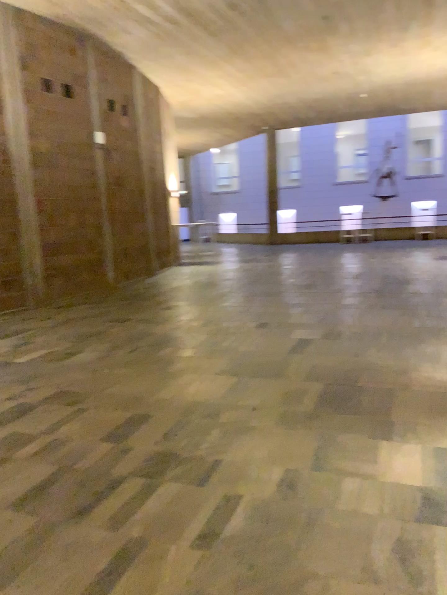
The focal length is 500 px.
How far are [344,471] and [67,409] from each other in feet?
6.85

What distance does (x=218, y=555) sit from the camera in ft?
6.70

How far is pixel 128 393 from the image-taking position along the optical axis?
3.94 meters

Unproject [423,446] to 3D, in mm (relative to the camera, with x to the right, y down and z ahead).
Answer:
(1156, 893, 2846)

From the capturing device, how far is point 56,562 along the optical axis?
2049 millimetres

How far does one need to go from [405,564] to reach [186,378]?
8.21ft

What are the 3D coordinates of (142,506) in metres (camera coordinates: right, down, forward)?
(-0.39, 1.05, 2.41)

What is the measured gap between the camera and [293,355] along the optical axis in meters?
4.68

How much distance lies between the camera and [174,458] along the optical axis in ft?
9.41

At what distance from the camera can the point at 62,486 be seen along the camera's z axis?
2646 mm

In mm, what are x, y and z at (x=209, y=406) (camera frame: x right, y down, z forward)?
(-94, 838, 3582)

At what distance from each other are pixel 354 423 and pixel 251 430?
2.17 feet

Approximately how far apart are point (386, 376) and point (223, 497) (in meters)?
2.07

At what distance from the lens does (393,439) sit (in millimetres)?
2945

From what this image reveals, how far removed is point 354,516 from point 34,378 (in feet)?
10.2

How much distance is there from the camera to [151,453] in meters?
2.94

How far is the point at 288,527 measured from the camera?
2.19 metres
